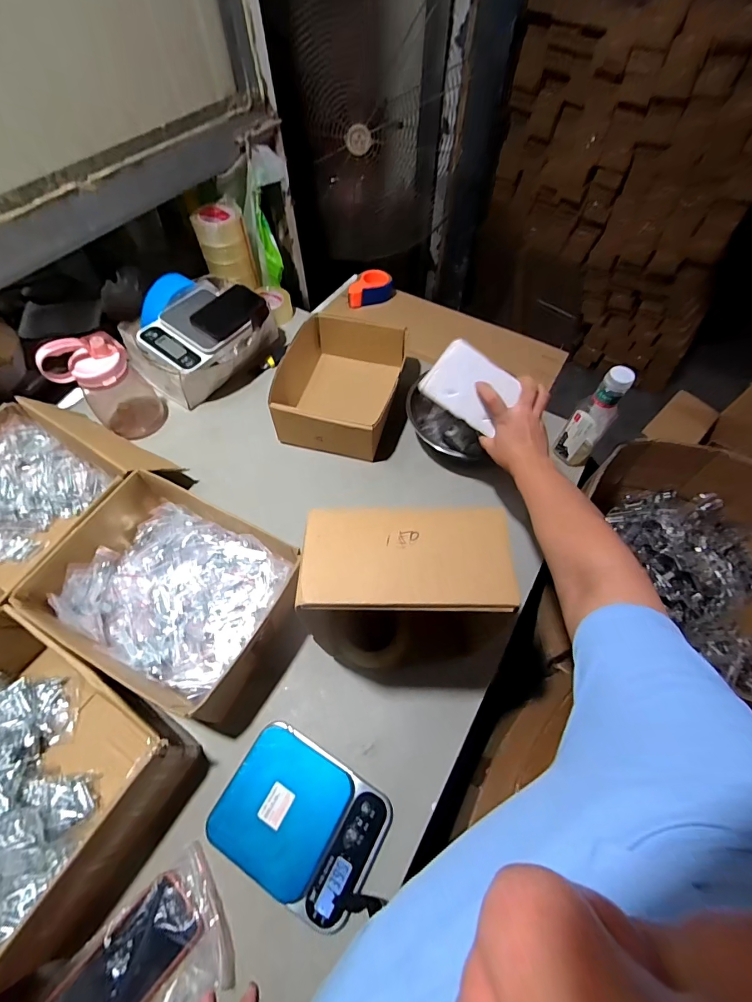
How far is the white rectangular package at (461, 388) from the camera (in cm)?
59.0
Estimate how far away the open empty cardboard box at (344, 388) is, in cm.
83.5
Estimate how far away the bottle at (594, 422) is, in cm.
70.5
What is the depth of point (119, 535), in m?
0.541
